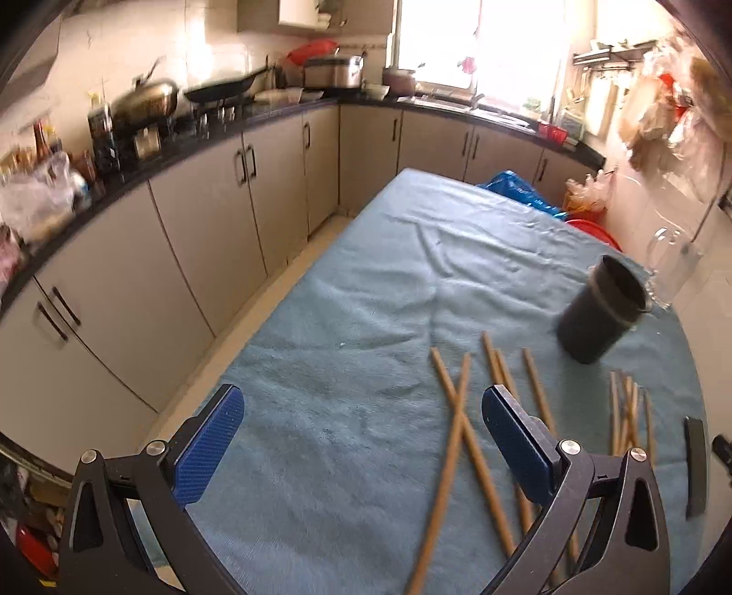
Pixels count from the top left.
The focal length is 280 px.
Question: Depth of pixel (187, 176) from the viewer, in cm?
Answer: Approximately 64 cm

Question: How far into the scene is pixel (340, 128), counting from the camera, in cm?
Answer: Approximately 135 cm

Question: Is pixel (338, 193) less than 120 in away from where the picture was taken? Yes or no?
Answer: Yes

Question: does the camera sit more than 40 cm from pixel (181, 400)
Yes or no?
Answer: Yes

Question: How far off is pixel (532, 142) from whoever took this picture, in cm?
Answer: Approximately 101 cm

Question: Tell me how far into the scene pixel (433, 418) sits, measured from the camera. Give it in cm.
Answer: Approximately 20 cm

